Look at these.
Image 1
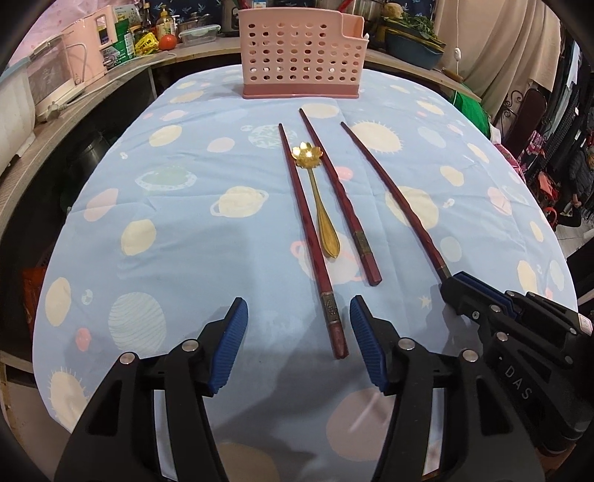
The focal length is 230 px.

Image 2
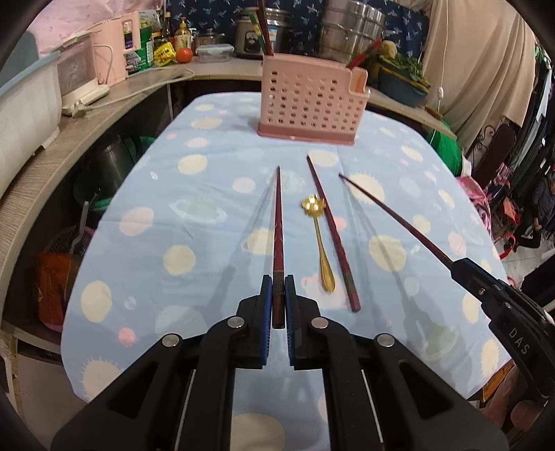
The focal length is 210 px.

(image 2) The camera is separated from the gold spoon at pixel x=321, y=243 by 0.228 m.
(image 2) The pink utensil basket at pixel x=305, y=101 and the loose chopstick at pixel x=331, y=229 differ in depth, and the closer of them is the loose chopstick.
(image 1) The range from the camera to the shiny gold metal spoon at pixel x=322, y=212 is 0.170 m.
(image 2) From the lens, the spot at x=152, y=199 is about 0.237 m away.
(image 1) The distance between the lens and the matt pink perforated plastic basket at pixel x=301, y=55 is 0.239 m.
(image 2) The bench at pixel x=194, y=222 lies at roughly 0.225 m from the camera.
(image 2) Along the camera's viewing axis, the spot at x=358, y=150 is 0.360 m out.
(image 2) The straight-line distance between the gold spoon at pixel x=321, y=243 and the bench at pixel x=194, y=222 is 0.141 m.
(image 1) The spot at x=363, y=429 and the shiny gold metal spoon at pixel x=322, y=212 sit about 0.150 m from each other.
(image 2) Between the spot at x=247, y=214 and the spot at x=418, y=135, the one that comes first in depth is the spot at x=247, y=214.
